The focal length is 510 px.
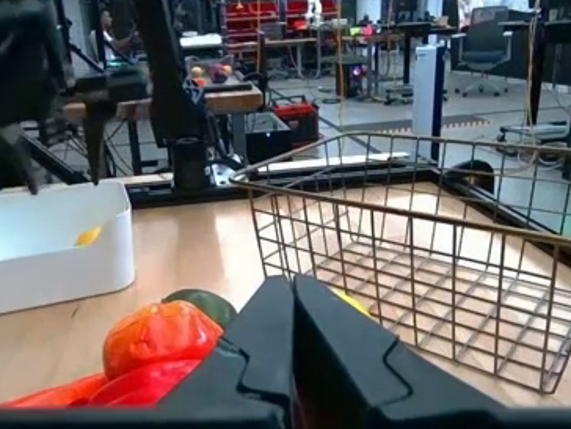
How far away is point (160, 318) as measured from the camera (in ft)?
1.011

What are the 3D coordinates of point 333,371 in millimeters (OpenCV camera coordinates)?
(7, 23, 75)

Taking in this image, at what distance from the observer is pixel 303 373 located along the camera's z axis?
0.089 metres

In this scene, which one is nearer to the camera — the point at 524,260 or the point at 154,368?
the point at 154,368

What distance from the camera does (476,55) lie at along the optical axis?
444.4 centimetres

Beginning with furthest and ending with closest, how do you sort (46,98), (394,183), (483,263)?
1. (394,183)
2. (483,263)
3. (46,98)

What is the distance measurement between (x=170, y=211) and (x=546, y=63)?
373.8cm

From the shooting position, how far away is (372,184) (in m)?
0.813

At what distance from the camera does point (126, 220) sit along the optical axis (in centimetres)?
50.3

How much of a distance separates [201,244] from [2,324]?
240mm

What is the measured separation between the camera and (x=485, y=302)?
1.519ft

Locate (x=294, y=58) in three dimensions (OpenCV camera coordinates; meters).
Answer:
(0.068, -1.424, 4.695)

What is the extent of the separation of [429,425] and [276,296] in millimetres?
47

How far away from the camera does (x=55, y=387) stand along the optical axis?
36.0cm

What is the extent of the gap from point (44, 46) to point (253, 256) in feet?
1.021

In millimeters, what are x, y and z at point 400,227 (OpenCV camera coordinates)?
(142, 16, 654)

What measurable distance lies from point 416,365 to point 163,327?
0.255 m

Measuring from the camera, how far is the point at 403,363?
0.069 metres

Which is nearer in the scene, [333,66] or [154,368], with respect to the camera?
[154,368]

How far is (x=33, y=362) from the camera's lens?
0.391 m

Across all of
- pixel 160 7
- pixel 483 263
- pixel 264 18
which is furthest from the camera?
pixel 264 18

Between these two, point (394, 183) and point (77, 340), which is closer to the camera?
point (77, 340)

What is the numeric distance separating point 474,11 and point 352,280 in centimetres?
462.0
